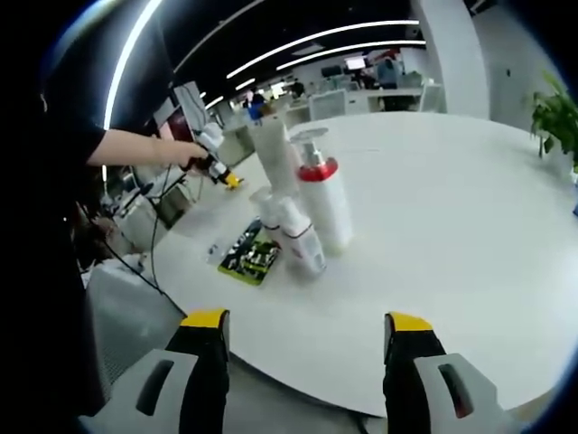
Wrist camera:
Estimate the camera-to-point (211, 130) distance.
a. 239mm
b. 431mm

b

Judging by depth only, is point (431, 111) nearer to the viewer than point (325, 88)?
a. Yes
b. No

a

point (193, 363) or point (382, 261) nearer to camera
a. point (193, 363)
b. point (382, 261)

a

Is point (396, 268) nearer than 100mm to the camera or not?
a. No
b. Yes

a

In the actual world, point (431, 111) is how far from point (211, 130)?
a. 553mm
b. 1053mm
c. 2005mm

c

